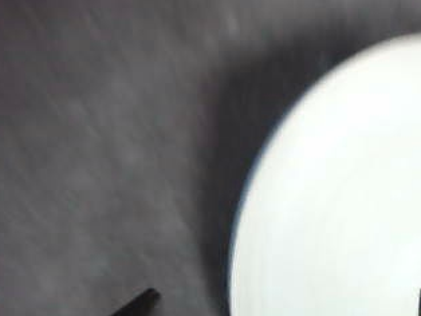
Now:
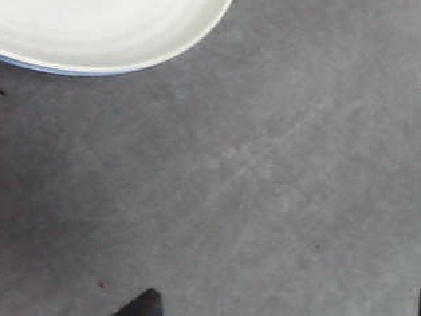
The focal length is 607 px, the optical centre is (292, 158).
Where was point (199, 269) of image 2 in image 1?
out of view
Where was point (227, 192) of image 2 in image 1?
out of view
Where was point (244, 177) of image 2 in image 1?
out of view
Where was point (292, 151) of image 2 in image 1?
out of view
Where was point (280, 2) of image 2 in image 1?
out of view
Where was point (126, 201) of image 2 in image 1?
out of view
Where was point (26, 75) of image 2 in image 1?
out of view
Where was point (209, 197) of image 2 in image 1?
out of view
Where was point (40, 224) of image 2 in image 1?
out of view
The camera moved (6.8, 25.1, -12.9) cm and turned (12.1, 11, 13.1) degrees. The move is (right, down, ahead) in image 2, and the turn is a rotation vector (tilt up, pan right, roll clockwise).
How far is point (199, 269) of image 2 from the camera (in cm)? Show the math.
Match in image 1: out of view, so can't triangulate
Estimated depth ≈ 32.7 cm
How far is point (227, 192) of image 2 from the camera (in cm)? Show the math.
Match in image 1: out of view, so can't triangulate
Estimated depth ≈ 35.0 cm
